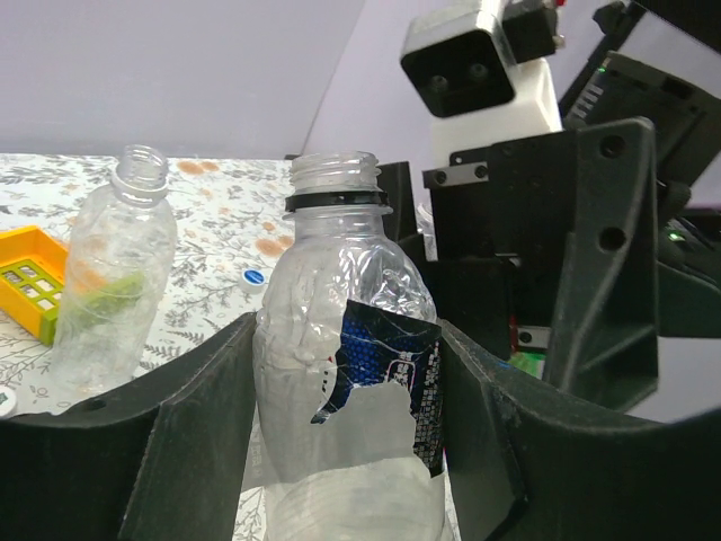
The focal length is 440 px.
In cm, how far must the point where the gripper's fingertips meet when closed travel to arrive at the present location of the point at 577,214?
8.9

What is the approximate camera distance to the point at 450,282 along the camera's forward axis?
0.702 feet

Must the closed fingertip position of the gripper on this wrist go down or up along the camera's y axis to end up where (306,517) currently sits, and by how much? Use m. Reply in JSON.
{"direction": "down", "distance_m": 0.040}

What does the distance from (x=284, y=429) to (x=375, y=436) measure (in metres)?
0.023

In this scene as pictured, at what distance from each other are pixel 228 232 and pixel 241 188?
13.8 centimetres

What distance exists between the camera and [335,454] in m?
0.104

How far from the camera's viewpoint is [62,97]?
1.793 feet

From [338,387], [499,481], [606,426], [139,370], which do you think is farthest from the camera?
[139,370]

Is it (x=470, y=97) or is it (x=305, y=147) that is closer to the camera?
(x=470, y=97)

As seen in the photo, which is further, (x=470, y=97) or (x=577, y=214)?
(x=470, y=97)

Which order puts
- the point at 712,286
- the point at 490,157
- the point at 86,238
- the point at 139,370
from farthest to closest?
the point at 139,370, the point at 86,238, the point at 712,286, the point at 490,157

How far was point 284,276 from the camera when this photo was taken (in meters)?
0.120

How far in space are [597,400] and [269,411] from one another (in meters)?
0.112

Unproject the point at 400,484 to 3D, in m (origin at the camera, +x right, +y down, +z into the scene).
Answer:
(0.012, 0.050, 0.105)

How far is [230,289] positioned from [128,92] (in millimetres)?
323

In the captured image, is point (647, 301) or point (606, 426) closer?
point (606, 426)

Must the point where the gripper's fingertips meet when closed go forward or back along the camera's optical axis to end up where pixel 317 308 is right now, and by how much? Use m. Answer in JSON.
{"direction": "back", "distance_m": 0.041}

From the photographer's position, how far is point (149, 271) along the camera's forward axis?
289mm

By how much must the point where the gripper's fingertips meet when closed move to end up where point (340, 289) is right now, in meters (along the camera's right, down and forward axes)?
(-0.001, -0.014, -0.040)

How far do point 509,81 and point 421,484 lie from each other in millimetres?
159

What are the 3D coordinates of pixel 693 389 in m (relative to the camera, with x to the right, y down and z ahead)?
(0.474, 0.159, 0.606)

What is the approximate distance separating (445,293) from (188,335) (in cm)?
30.9

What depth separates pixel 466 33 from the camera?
170 mm

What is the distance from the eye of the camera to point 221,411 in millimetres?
106

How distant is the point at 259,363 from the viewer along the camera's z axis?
0.117 metres

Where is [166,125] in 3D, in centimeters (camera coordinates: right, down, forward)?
(-28.5, -22.9, 67.4)

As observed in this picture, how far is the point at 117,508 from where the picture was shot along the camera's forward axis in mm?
63
